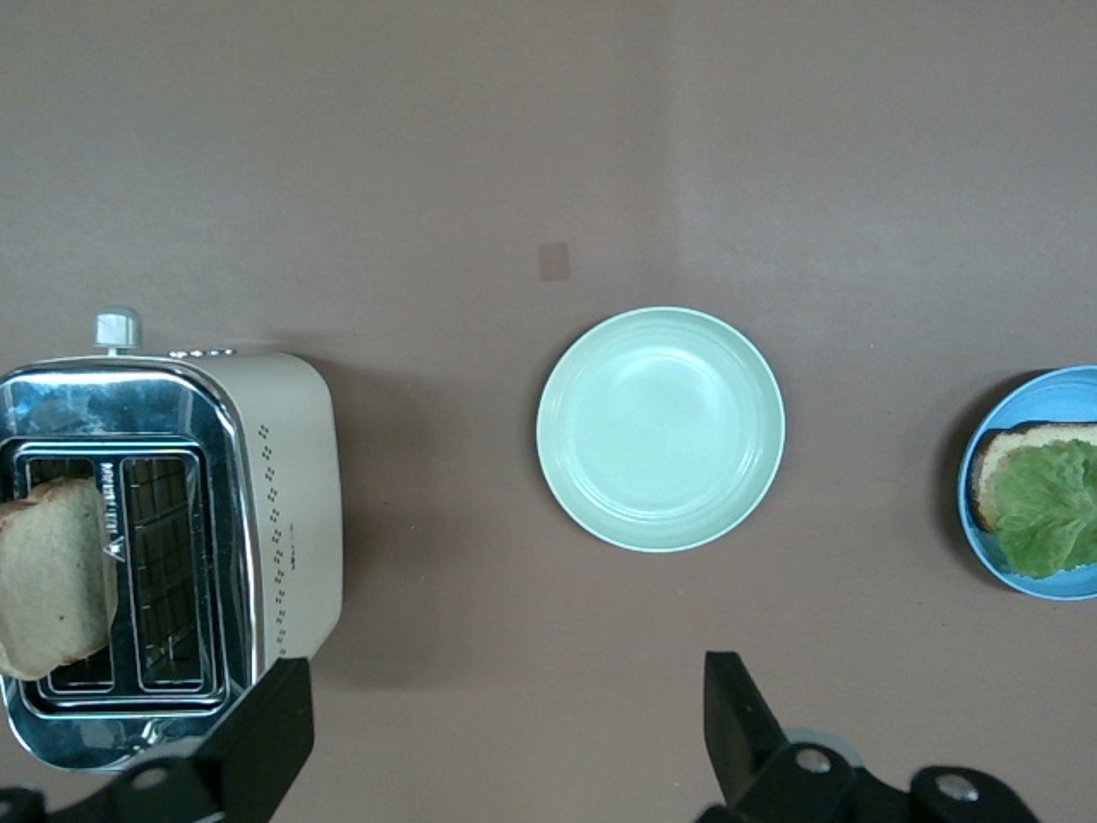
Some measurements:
In the real world, how wide is the green plate at (660, 415)? A rough figure will do. -> 20 centimetres
Pick the farther one: the toaster or the ruffled lettuce leaf. -> the ruffled lettuce leaf
Checking: how far is the blue plate at (1060, 395) from my camera right now? A rough figure will do. -> 55 centimetres
